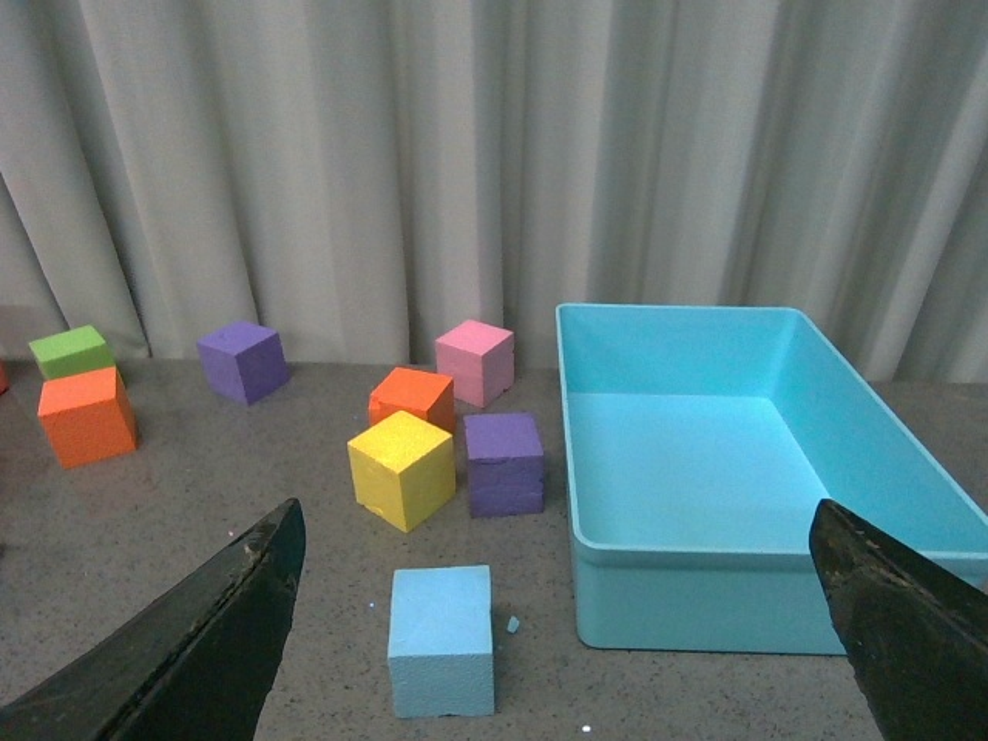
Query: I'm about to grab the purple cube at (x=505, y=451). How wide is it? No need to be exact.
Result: Best guess: 6 cm.
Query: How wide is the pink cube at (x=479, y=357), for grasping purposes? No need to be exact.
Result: Roughly 8 cm.
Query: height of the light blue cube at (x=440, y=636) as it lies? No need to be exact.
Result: I'd say 6 cm.
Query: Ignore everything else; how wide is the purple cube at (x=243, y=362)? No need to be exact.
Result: Around 8 cm across.
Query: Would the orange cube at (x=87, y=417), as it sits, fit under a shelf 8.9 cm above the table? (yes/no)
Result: Yes.
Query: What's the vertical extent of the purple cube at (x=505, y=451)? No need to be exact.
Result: It stands 6 cm high.
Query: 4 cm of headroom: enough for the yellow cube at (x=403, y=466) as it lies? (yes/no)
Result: No.
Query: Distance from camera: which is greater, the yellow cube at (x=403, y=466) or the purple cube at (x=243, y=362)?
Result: The purple cube, by depth.
